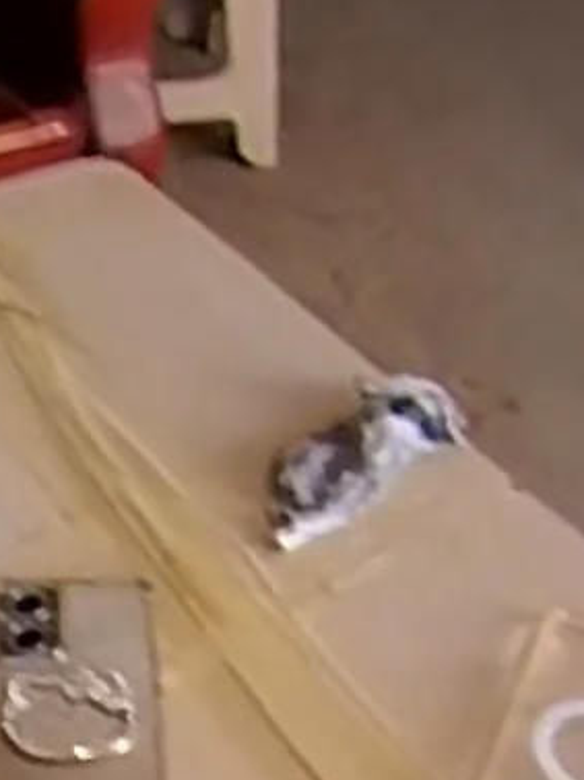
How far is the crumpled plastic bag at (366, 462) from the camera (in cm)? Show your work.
Opposite edges: (268, 526), (456, 400)
Physical size ≈ 11.6 cm
Apparent size = √((456 − 268)² + (526 − 400)²) = 226 px
Focal length ≈ 1520 px
Depth = focal length × physical size ÷ apparent size = 1520 × 11.6 ÷ 226 = 78.0 cm
